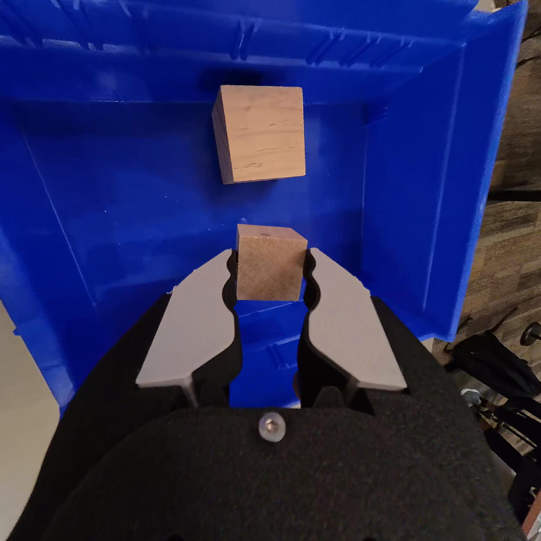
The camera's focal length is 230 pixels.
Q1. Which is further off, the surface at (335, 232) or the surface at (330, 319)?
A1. surface at (335, 232)

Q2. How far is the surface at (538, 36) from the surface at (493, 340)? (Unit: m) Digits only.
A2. 1.806

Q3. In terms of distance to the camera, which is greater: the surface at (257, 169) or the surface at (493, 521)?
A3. surface at (257, 169)

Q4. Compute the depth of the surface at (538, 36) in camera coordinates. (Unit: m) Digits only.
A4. 1.124

